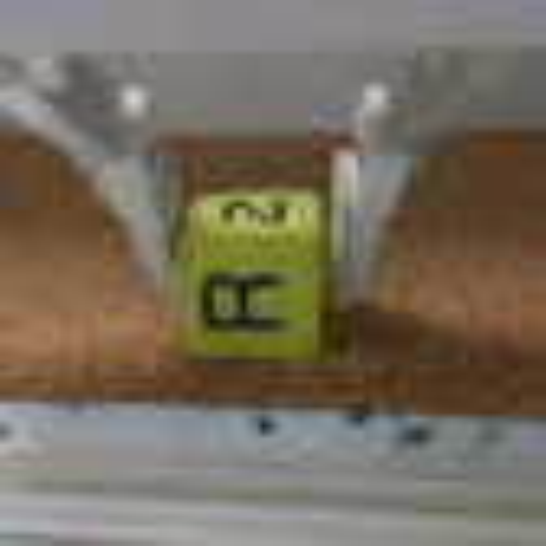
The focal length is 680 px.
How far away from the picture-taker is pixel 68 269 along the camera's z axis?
9.11 inches

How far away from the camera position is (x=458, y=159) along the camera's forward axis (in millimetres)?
359

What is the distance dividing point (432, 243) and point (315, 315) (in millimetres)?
86

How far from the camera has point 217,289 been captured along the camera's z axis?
0.169 metres

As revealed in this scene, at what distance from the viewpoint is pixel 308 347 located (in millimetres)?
175

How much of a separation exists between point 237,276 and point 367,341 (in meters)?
0.039

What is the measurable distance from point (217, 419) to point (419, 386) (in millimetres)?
47

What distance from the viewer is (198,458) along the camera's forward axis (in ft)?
0.504

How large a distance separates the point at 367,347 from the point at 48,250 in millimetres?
133

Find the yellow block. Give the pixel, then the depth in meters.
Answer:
[256, 289], 0.168 meters

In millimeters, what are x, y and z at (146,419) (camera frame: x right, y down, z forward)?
(-31, 34, 159)

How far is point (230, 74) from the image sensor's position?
0.431 metres

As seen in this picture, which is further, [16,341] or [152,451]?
[16,341]

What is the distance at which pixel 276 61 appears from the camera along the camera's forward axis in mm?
426

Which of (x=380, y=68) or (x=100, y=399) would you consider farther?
(x=380, y=68)

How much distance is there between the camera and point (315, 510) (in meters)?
0.139

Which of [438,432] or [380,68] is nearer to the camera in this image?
[438,432]

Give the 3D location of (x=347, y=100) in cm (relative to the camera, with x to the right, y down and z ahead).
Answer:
(4.3, -10.9, 43.1)
